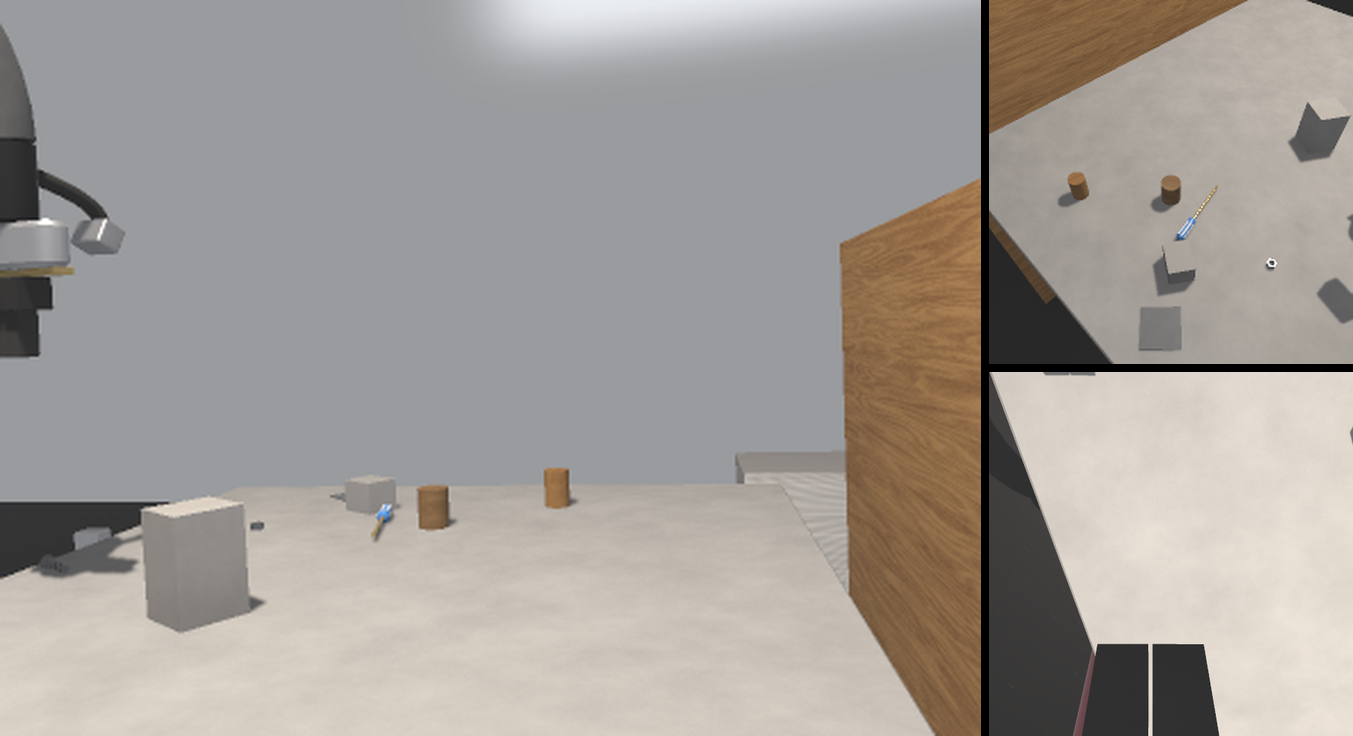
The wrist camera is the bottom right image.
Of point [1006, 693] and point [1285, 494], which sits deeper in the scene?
point [1006, 693]
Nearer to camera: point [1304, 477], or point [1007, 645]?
point [1304, 477]
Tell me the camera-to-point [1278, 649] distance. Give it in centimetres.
around 36 cm
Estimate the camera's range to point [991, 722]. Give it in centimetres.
around 158 cm
